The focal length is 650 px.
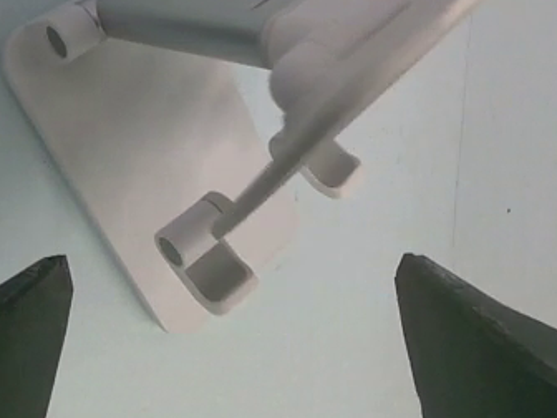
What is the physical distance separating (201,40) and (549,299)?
336 millimetres

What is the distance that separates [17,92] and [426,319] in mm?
127

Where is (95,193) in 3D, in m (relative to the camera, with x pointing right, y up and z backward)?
(-0.058, 0.005, -0.202)

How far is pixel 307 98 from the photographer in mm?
107

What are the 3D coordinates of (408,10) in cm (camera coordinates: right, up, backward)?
(2.3, 3.5, -11.3)

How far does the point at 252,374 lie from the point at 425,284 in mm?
140

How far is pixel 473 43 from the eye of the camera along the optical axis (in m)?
0.332

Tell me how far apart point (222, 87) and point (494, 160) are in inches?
7.22

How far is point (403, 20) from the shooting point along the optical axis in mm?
110

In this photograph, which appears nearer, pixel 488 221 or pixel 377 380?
pixel 377 380

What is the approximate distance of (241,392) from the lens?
0.252 metres

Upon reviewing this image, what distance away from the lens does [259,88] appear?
0.798 ft

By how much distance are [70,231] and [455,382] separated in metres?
0.130

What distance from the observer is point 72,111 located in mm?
193

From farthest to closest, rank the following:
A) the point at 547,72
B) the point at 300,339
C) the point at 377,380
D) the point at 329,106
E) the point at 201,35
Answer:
the point at 547,72 → the point at 377,380 → the point at 300,339 → the point at 201,35 → the point at 329,106

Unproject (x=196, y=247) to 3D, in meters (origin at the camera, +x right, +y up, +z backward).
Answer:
(-0.021, -0.010, -0.165)

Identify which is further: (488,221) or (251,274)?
(488,221)

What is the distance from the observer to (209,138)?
230 mm

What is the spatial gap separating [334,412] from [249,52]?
0.201 m

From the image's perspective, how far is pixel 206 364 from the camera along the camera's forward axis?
239mm

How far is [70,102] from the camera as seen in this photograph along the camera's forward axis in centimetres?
19.2

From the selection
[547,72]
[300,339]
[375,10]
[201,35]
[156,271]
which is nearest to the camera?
[375,10]

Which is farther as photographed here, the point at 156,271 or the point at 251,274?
the point at 156,271
